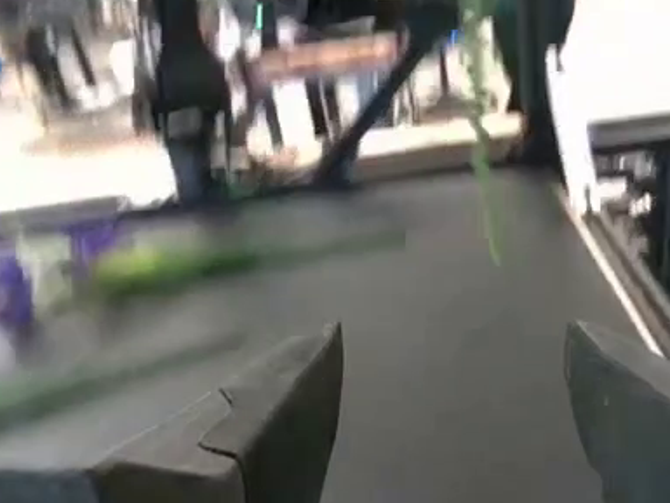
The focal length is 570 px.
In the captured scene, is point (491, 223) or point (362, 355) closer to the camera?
point (362, 355)

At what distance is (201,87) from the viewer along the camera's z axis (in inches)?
21.64

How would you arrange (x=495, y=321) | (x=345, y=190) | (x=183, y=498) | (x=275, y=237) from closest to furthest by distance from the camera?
(x=183, y=498) < (x=495, y=321) < (x=275, y=237) < (x=345, y=190)

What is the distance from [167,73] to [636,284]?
431 millimetres

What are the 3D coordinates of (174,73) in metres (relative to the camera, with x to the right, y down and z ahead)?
(-0.143, -0.161, 0.533)

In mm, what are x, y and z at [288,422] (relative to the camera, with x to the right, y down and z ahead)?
(-6, 22, 73)

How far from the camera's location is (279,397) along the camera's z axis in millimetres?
73

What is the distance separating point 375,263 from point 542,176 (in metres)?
0.201

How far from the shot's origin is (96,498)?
0.122 ft

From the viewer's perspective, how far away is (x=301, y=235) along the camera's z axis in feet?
1.661

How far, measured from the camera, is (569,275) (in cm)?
36.2

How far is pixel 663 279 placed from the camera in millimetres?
571

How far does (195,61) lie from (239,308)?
25.5 centimetres

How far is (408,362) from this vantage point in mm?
322

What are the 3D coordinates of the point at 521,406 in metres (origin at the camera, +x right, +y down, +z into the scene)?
(0.094, 0.078, 0.273)

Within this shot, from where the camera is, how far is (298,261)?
1.525 ft

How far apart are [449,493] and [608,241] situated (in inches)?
9.43

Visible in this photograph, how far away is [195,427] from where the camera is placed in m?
0.067

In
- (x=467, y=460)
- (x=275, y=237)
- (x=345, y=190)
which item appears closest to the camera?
(x=467, y=460)

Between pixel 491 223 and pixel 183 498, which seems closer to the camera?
pixel 183 498

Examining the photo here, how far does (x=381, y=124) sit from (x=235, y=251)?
0.198m

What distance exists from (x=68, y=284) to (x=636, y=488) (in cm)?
46.5

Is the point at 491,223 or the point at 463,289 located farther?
the point at 491,223
